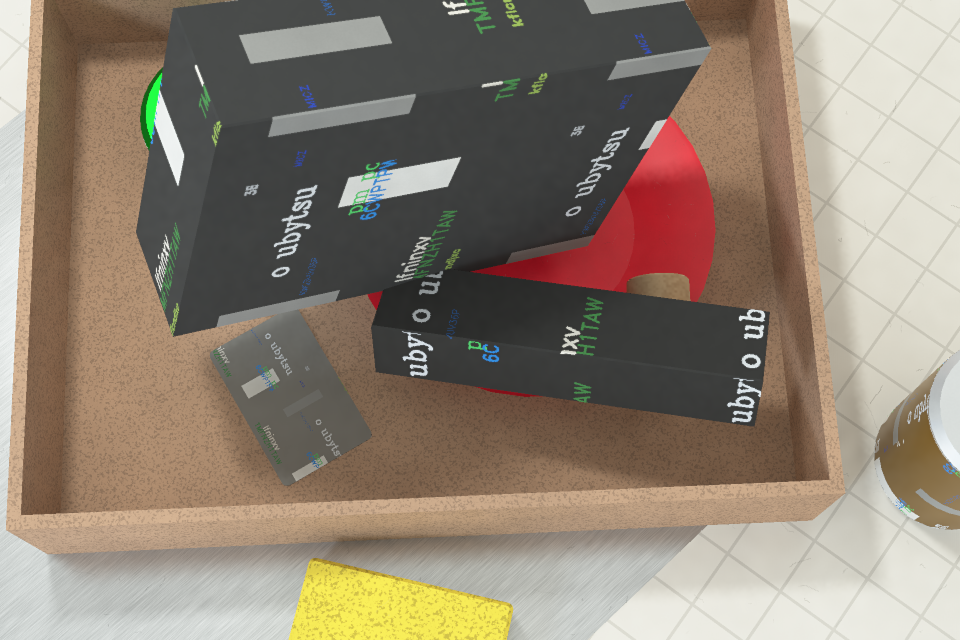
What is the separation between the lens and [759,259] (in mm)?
845

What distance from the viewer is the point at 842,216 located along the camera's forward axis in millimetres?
857

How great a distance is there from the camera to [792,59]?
80.2cm

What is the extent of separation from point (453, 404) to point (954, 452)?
0.26 m

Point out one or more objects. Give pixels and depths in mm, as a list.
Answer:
- card (290,396): 819 mm

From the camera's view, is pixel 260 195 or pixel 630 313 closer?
pixel 260 195

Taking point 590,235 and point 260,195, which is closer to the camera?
point 260,195

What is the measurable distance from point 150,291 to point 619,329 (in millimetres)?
267

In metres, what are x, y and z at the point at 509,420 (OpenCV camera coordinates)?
(0.016, 0.054, 0.817)

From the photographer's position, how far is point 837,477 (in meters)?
0.73

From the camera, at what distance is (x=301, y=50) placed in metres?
0.61

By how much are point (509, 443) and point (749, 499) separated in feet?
0.45

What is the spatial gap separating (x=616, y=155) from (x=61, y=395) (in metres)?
0.32

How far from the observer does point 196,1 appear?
2.761 ft

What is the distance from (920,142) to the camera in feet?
2.85

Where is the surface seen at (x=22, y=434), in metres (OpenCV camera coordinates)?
(-0.221, 0.055, 0.739)

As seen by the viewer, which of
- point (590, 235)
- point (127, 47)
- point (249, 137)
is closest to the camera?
point (249, 137)

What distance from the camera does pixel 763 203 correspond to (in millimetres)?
855
